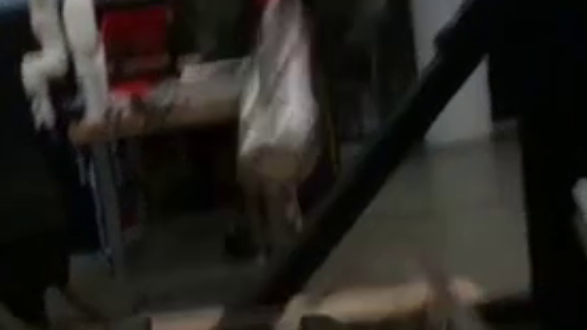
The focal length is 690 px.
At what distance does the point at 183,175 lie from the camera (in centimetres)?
287.2

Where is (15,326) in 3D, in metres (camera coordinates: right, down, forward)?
(-0.179, 0.105, 0.418)

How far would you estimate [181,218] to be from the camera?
294.3 centimetres

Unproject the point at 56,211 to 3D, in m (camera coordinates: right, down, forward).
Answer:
(-0.154, 0.030, 0.429)

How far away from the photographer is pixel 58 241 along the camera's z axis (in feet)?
1.41

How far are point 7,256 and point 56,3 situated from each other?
1947 mm

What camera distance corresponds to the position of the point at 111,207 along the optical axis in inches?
105.50

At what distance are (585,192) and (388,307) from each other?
0.15 metres

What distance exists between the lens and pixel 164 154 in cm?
280.3

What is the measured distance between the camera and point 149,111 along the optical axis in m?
2.27

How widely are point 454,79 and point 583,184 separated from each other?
94mm

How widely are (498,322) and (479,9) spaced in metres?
0.20

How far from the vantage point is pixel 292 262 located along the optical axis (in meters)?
0.43

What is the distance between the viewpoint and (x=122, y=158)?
2.65 metres

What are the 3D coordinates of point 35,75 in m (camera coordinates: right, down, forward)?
(-0.843, -0.298, 2.174)

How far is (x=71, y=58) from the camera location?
2193 millimetres
